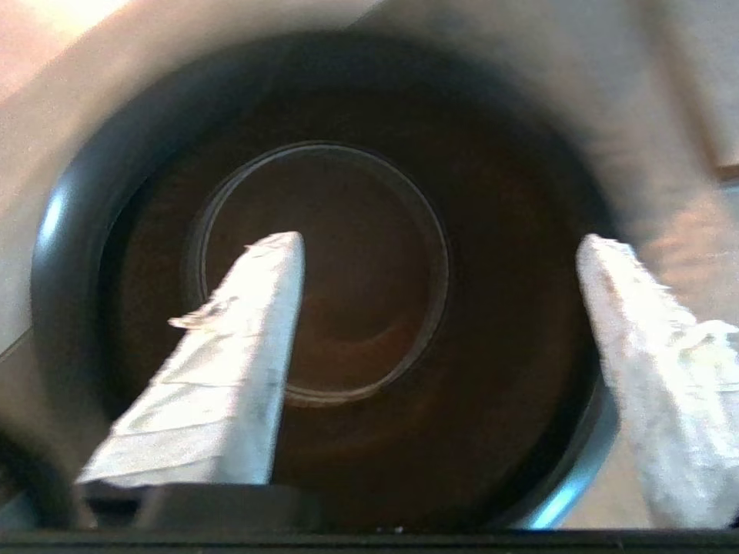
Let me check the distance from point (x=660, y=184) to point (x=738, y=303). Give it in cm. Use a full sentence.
Point (x=660, y=184) and point (x=738, y=303) are 17.5 centimetres apart.

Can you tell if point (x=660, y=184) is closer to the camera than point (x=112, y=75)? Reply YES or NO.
NO

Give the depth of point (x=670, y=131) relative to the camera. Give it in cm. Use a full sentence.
Seen from the camera, point (x=670, y=131) lies at a depth of 54.5 centimetres.

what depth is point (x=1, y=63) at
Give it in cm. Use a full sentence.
Point (x=1, y=63) sits 43.7 centimetres from the camera.

